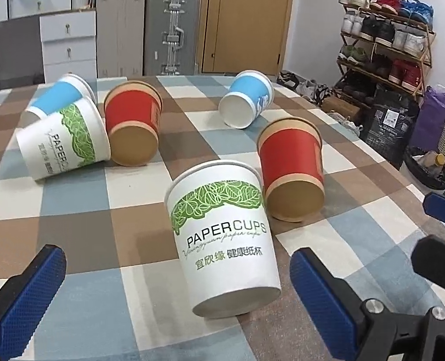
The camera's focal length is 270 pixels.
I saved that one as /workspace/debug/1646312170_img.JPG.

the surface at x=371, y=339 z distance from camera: 60 millimeters
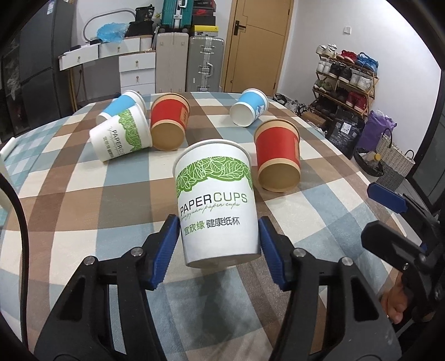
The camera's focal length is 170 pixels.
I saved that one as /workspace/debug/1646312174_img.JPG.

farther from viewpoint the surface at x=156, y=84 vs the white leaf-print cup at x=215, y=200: the surface at x=156, y=84
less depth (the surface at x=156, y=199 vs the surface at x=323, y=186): the surface at x=156, y=199
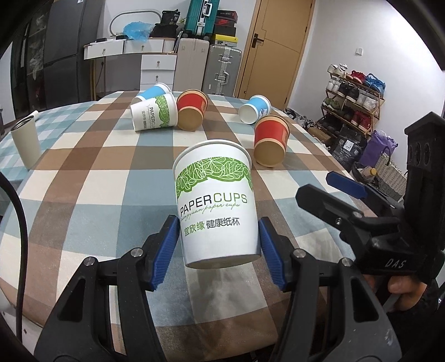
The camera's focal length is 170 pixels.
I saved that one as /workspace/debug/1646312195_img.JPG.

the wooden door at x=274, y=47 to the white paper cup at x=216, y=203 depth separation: 1724 millimeters
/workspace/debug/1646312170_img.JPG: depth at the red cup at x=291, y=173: 220 millimeters
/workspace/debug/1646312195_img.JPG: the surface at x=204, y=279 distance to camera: 133 millimeters
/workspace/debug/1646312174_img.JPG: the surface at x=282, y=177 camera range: 197 millimeters
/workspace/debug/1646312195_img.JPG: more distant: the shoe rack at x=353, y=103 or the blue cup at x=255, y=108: the shoe rack
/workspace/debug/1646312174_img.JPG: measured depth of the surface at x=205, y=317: 101 millimeters
